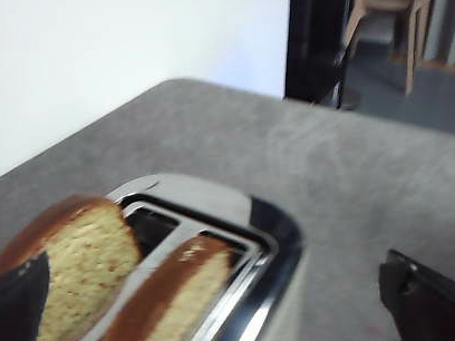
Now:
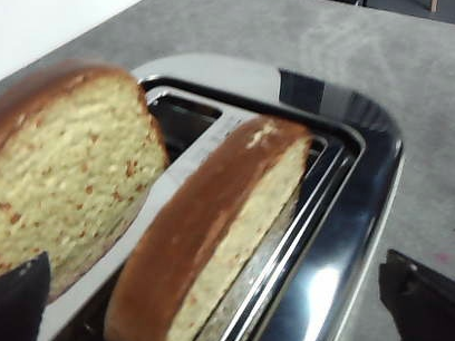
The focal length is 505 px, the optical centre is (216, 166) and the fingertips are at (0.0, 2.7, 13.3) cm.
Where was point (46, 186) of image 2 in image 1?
[55, 282]
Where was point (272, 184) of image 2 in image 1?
[198, 283]
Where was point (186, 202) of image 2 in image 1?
[140, 297]
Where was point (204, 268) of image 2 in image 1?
[149, 339]
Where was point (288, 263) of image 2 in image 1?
[215, 331]
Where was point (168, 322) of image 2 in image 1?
out of view
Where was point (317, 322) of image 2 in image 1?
out of view
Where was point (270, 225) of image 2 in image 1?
[201, 307]
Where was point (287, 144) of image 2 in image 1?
[207, 258]
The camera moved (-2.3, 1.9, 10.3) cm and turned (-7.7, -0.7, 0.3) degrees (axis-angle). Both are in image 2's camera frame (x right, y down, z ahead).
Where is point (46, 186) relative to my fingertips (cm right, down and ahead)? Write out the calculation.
In image 1: (55, 282)
Lens distortion: small
Without the rotation = (55, 282) rotated by (7.7, 0.7, -0.3) degrees = (66, 213)
Shift in y = 213 - 186 = 27 px
Pixels from centre = 213 - 166 = 47 px
Depth = (focal length · move down - pixels from centre · move ahead) / shift = (505 · 1.9 - 47 · 10.3) / 27 = (959.5 - 484.1) / 27 = 475.4 / 27 = 17.6 cm
Right of the camera = (x - centre x) · depth / focal length = (46 - 216) · 17.6 / 505 = -5.9 cm
Down from the camera = (y - centre y) · depth / focal length = (186 - 166) · 17.6 / 505 = 0.7 cm
From the fingertips = (right, down, depth) - fingertips = (-5.9, 0.7, 17.6) - (0.0, 2.7, 13.3) = (-5.9, -2.0, 4.3) cm
Would closing now pinch that exact spot? no
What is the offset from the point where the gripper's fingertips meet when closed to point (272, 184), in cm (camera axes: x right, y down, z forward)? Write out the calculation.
In image 1: (198, 283)
Lens distortion: small
Without the rotation = (198, 283) rotated by (7.7, 0.7, -0.3) degrees = (205, 213)
Shift in x = 205 - 272 = -67 px
Pixels from centre = 205 - 216 = -11 px
Depth = (focal length · move right - pixels from centre · move ahead) / shift = (505 · (-2.3) - (-11) · 10.3) / (-67) = (-1161.5 - (-113.3)) / (-67) = -1048.2 / (-67) = 15.6 cm
Right of the camera = (x - centre x) · depth / focal length = (272 - 216) · 15.6 / 505 = 1.7 cm
Down from the camera = (y - centre y) · depth / focal length = (184 - 166) · 15.6 / 505 = 0.6 cm
From the fingertips = (right, down, depth) - fingertips = (1.7, 0.6, 15.6) - (0.0, 2.7, 13.3) = (1.7, -2.1, 2.3) cm
Would closing now pinch that exact spot? no
